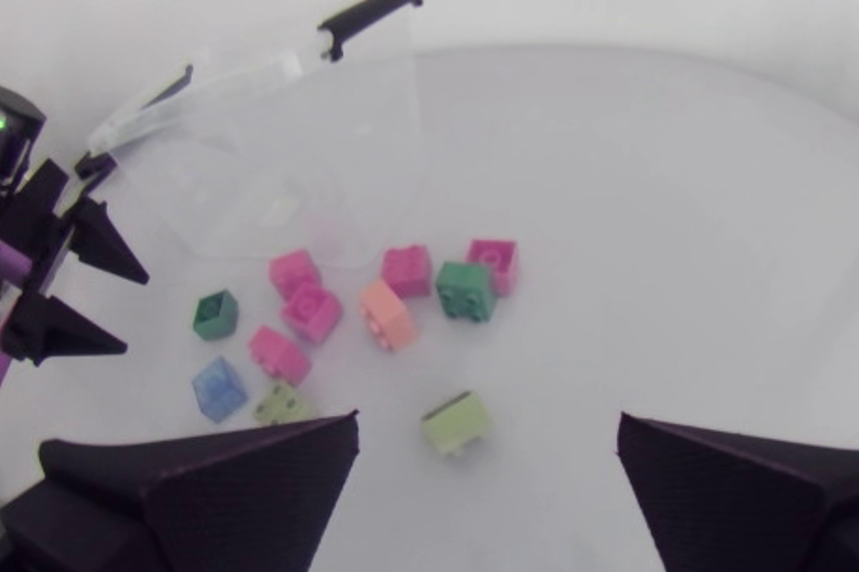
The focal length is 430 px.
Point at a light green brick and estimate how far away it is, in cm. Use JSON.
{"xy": [458, 422], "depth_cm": 20.0}
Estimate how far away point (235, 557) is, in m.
0.049
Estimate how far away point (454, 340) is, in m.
0.268
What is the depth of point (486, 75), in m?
0.515
